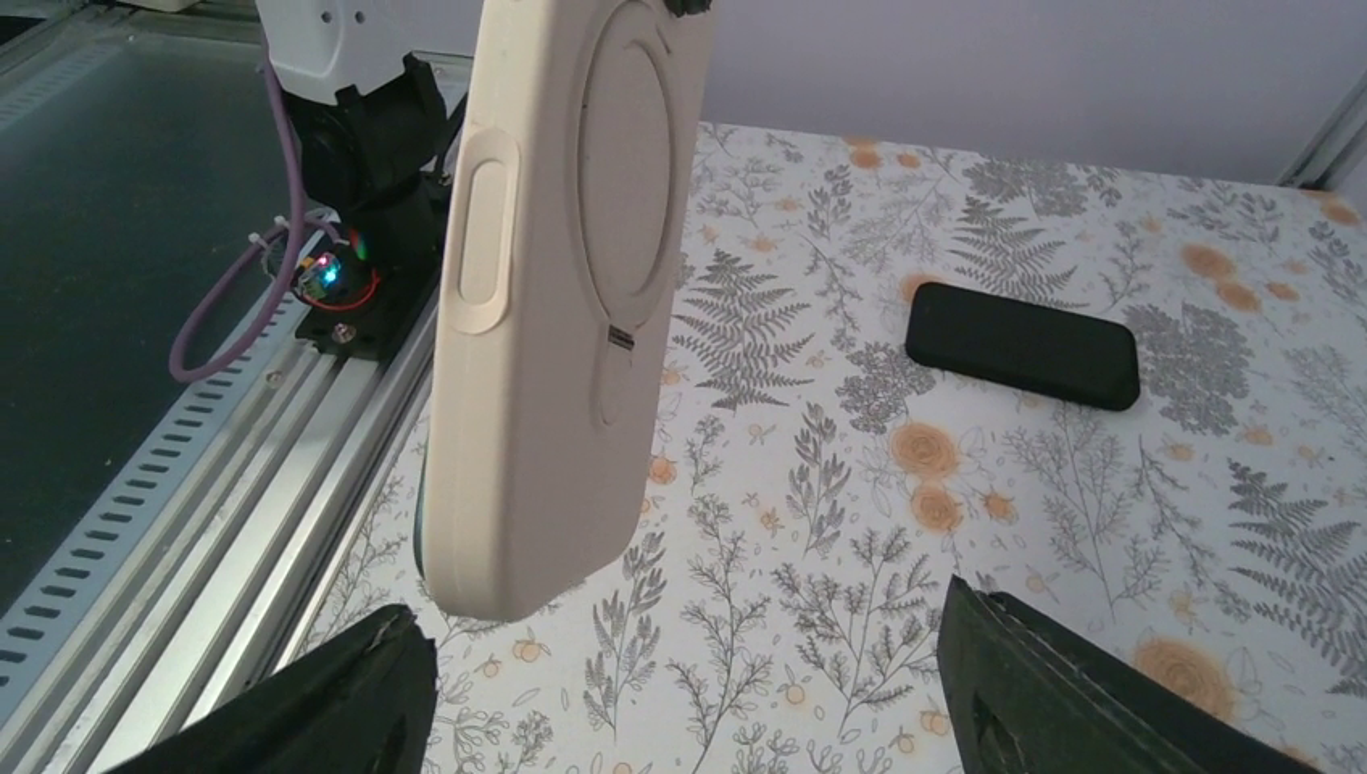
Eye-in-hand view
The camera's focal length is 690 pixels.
**What's the overall length of the black phone? [centimeters]**
roughly 15.1cm

**Tell me which of the phone case at pixel 590,65 and the black phone sits nearer to the lens.**
the phone case

**How far is the phone case at pixel 590,65 from the black phone at pixel 1022,345? [centimeters]**
roughly 44.3cm

